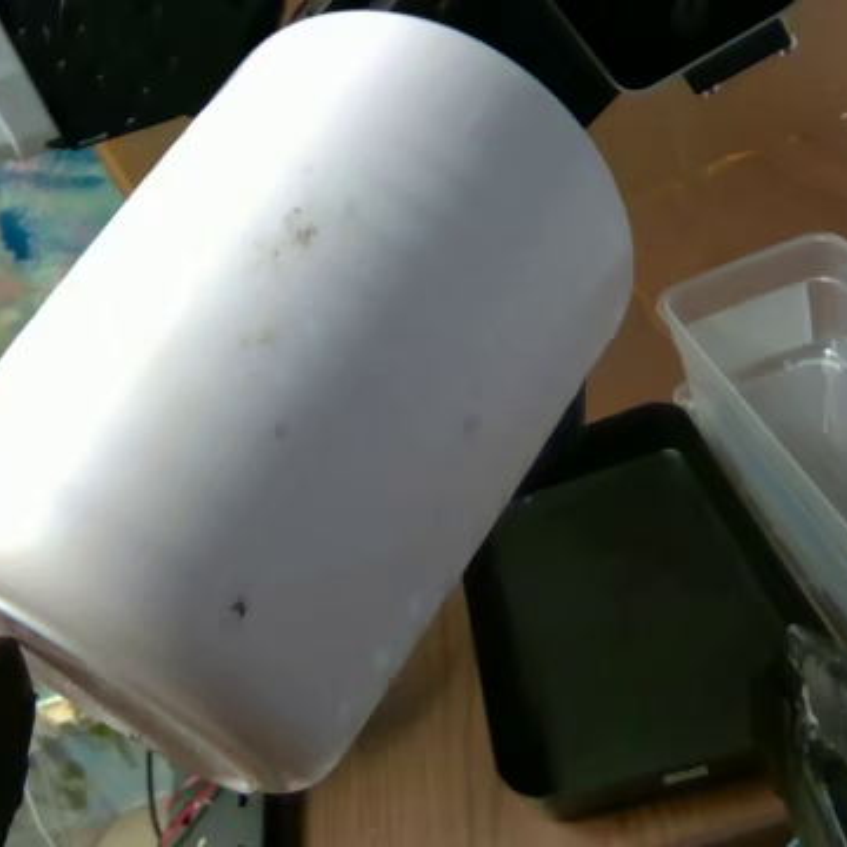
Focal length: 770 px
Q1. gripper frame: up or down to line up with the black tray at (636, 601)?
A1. Down.

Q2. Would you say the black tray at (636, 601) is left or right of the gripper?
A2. Right.

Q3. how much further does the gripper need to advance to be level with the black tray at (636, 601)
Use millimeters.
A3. 327 mm.

